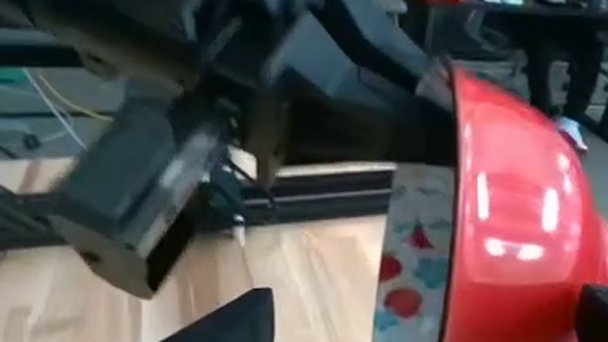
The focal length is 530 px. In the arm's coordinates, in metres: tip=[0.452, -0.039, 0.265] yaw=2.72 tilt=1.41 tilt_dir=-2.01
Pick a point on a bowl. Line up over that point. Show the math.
Bowl: pixel (506, 282)
Spot straight below the gripper: (430, 307)
Error right in the image ≈ 0.014 m
Error up in the image ≈ -0.001 m
Image right, in the arm's axes = (cos(yaw), sin(yaw)) = (cos(2.72), sin(2.72)) = (-0.912, 0.409)
Image up, in the arm's axes = (-sin(yaw), cos(yaw)) = (-0.409, -0.912)
Move = error right × image right + error up × image up = 0.014 × (-0.912, 0.409) + (-0.001) × (-0.409, -0.912) = (-0.012, 0.007) m
New position = tip + move = (0.452, -0.039) + (-0.012, 0.007) = (0.440, -0.032) m
Length of the move = √((-0.012)² + 0.007²) = 0.014 m
Lined up already (within 0.02 m)? 0.014 < 0.02, so yes
